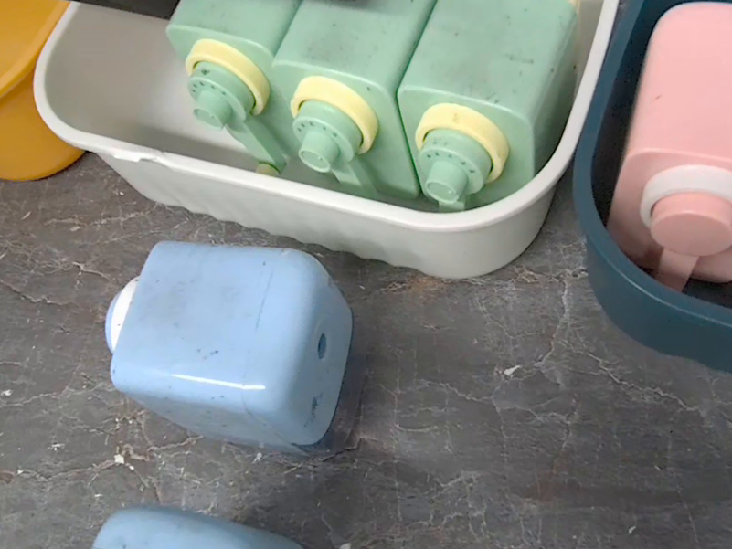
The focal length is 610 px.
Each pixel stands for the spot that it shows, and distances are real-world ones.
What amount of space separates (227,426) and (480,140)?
0.437 ft

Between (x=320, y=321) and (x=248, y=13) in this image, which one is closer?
(x=320, y=321)

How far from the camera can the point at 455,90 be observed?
0.729ft

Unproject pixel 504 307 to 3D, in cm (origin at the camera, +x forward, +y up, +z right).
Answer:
(26.7, -1.4, 6.3)

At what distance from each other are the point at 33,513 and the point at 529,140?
255 mm

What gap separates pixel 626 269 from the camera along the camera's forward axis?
7.60 inches

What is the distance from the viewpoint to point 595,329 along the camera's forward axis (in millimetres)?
254

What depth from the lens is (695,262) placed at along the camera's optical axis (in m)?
0.214

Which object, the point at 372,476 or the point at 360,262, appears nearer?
the point at 372,476

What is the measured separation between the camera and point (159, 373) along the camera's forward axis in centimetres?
20.2

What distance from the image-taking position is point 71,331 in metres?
0.314

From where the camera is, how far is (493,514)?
0.755 ft

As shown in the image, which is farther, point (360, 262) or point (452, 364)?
point (360, 262)

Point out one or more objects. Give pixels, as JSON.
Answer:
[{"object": "white bin", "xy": [311, 225]}]

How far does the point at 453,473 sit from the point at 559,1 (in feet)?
0.563

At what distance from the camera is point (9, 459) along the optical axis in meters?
0.290

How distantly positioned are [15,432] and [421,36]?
0.808ft

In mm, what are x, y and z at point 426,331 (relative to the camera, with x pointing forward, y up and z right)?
(271, -24, 28)
